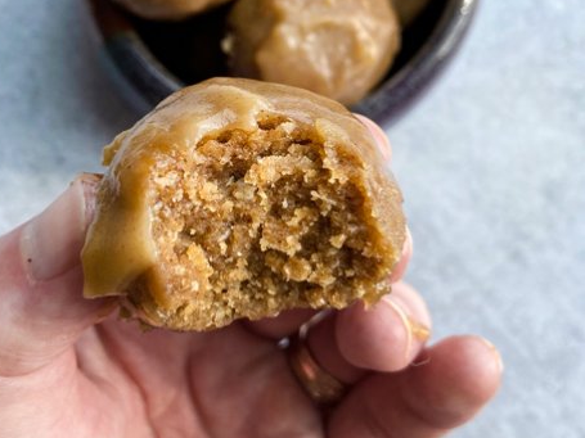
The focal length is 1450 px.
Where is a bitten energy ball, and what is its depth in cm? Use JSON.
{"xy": [242, 210], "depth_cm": 19.3}
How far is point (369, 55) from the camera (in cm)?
24.1
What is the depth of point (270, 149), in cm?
19.3
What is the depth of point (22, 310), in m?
0.204
